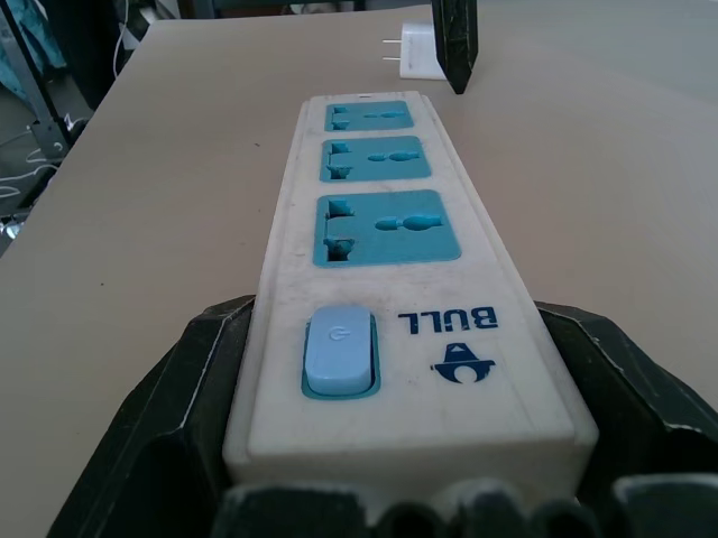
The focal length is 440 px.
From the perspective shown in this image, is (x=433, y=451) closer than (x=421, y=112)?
Yes

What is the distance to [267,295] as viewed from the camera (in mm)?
88

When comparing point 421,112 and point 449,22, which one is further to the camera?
point 449,22

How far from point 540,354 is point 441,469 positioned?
2.5 cm

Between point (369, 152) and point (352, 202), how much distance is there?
0.03 m

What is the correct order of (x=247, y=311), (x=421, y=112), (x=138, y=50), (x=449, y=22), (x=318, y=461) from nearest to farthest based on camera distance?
1. (x=318, y=461)
2. (x=247, y=311)
3. (x=421, y=112)
4. (x=449, y=22)
5. (x=138, y=50)

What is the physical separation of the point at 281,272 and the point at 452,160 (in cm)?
7.1

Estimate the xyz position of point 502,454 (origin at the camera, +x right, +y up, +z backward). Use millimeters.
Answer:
(21, -27, -63)

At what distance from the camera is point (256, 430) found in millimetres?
64

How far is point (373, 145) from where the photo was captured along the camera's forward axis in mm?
147

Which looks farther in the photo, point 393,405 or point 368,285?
point 368,285

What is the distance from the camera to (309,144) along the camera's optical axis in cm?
15.1

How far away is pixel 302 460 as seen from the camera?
2.44 inches

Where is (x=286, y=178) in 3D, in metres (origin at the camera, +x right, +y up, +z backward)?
(-0.020, 0.027, -0.133)

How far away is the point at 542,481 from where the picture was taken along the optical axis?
0.07 metres

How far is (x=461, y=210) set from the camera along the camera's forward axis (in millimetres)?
112

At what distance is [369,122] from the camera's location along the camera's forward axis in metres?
0.17

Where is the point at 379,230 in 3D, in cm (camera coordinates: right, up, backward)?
(0.6, 0.9, -10.6)

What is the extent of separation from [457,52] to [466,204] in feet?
0.60

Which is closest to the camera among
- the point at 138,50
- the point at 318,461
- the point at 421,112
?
the point at 318,461

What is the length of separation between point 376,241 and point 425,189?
2.8 centimetres

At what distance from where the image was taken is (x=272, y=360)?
2.90 inches

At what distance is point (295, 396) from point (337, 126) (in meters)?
0.12
